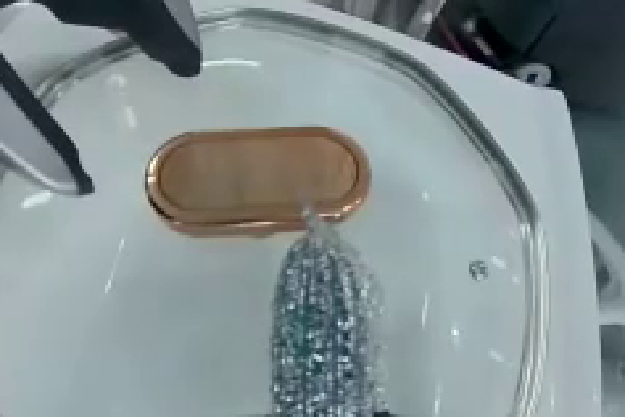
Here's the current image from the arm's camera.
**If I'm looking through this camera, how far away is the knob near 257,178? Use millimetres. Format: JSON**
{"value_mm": 129}

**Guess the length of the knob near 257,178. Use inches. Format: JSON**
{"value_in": 3.0}

